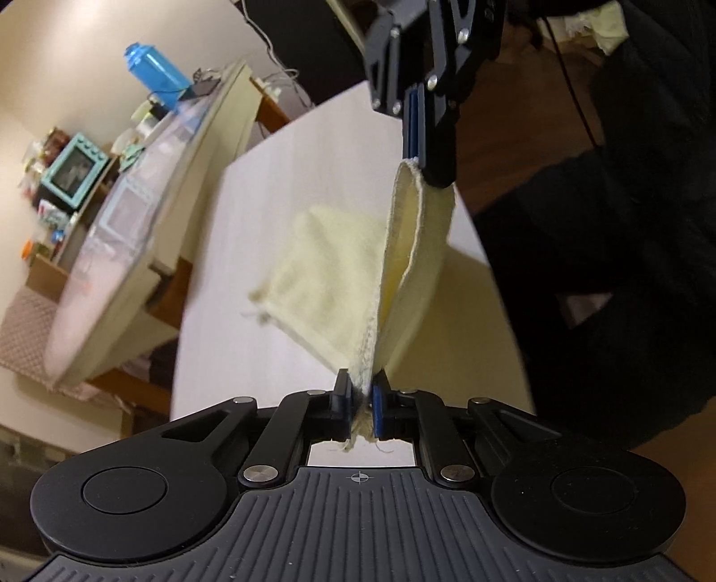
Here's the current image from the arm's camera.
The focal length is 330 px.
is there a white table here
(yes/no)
yes

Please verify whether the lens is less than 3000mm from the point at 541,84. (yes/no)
yes

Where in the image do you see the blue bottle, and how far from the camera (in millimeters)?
155,74, 807mm

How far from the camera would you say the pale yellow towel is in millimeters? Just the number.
281

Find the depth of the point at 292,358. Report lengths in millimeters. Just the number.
288

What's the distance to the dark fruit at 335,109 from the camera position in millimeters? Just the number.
dark fruit not found

